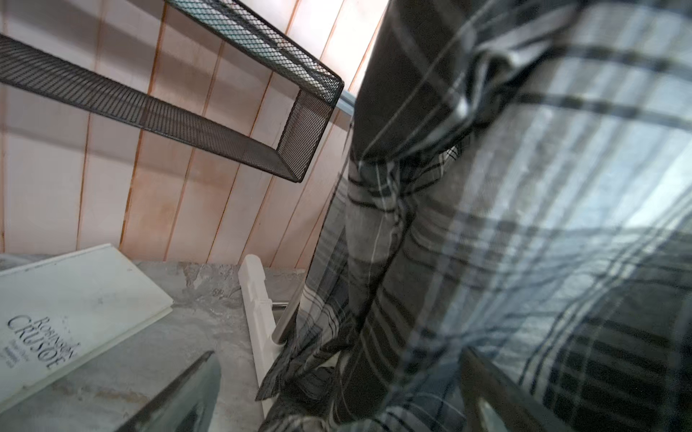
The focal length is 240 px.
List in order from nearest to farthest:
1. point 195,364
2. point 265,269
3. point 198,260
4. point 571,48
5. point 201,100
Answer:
point 571,48 < point 195,364 < point 201,100 < point 198,260 < point 265,269

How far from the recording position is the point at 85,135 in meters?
0.312

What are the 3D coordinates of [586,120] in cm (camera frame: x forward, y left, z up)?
(5.4, -5.6, 2.1)

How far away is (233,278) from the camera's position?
1.548ft

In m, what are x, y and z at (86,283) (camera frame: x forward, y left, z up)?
(0.321, 0.337, -0.077)

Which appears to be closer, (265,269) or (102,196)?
(102,196)

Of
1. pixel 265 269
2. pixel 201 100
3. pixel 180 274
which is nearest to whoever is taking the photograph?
pixel 201 100

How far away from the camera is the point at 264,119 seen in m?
0.406

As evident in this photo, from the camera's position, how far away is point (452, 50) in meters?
0.059

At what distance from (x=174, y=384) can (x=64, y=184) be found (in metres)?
0.418

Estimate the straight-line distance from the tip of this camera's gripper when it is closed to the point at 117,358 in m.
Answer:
0.344

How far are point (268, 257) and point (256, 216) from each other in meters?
0.110

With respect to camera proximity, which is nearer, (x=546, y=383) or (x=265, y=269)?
(x=546, y=383)

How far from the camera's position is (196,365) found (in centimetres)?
8.1

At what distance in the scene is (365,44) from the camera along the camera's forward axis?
0.419 m

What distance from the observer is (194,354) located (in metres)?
0.333

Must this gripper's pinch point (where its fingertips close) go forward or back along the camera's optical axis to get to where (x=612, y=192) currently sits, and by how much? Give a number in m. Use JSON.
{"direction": "back", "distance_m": 0.036}

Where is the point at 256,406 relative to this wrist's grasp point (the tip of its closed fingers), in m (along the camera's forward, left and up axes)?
(0.225, 0.111, -0.179)

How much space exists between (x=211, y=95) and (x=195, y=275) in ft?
0.935

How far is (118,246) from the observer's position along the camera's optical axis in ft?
1.296

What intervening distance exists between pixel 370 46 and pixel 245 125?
25.3cm

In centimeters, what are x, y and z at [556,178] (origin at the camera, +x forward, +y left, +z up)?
(5.9, -5.3, 1.0)

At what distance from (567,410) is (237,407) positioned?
345 mm

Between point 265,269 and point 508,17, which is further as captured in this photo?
point 265,269

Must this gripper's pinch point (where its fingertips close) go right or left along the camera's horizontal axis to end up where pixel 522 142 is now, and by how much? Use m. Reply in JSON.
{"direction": "right", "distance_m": 0.046}

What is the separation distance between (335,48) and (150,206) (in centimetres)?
38.5

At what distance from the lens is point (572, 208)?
0.199 ft
